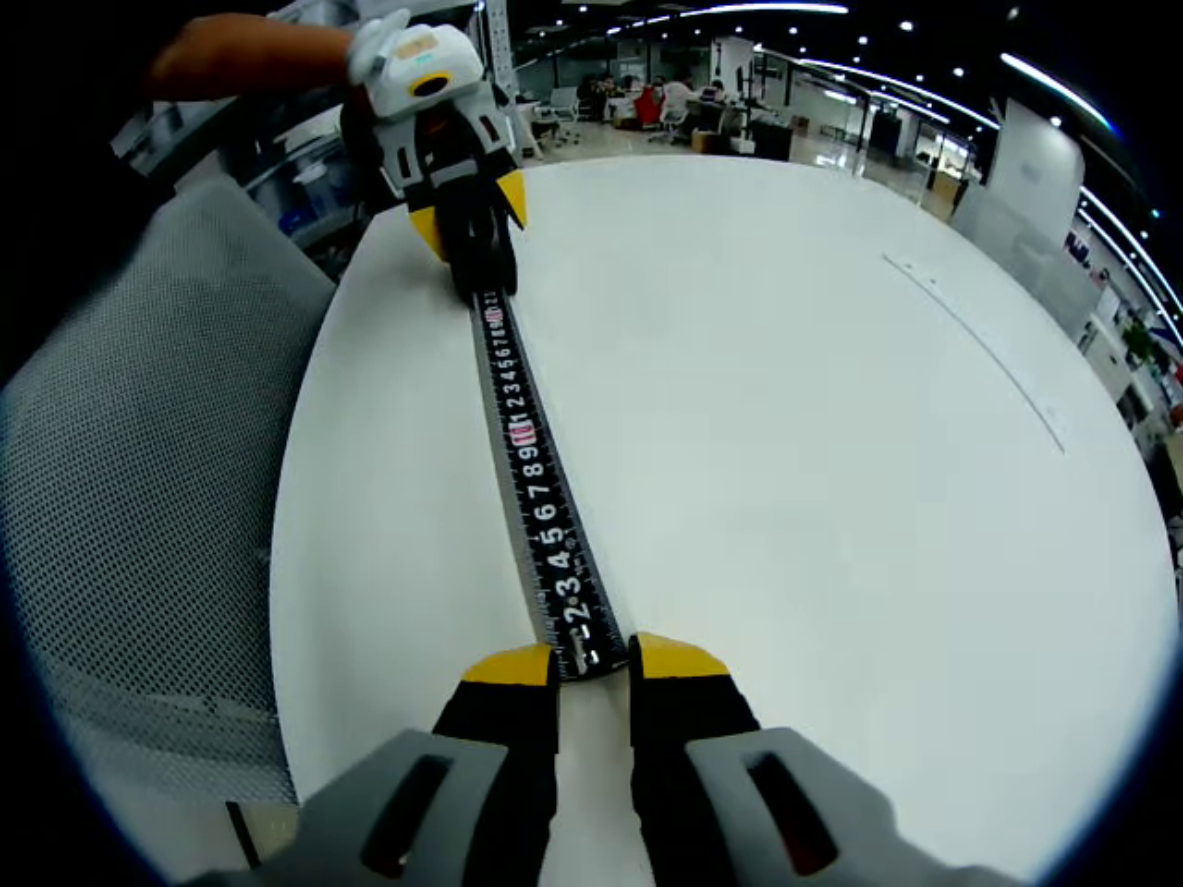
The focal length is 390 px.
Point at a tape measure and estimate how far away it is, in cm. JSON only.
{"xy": [557, 564], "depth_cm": 13.0}
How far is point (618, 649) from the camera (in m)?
0.11
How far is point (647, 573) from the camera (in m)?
0.14
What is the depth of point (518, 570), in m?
0.14
